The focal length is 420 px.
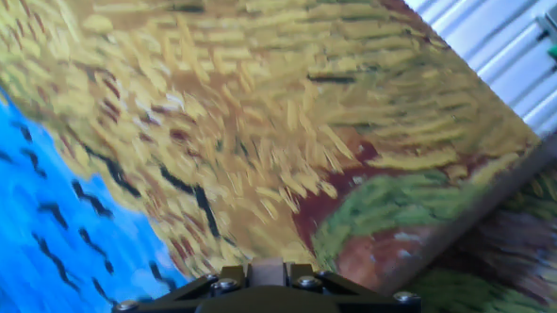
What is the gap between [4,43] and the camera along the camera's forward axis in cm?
53.9

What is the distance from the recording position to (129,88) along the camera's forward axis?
0.539 m

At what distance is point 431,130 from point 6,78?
0.542 m

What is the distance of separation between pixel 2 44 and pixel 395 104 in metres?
0.502

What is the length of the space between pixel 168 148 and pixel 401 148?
295mm

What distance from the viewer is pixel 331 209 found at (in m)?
0.542

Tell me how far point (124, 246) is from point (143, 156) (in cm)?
12.1

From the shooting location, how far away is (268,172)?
0.542 meters

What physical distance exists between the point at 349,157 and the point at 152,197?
0.845 ft

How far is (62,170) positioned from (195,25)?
0.252 m

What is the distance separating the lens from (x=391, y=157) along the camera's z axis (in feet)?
1.753

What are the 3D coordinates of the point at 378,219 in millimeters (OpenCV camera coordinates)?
(126, 79, 541)

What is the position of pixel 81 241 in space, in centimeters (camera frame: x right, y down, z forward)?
(-25.7, 11.1, 55.7)

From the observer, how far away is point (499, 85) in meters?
0.525

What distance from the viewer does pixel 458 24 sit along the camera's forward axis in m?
0.521

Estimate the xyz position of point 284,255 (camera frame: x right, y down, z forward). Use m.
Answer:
(0.007, 0.128, 0.548)

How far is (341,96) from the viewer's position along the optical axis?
0.531 m

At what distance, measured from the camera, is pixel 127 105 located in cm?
54.1
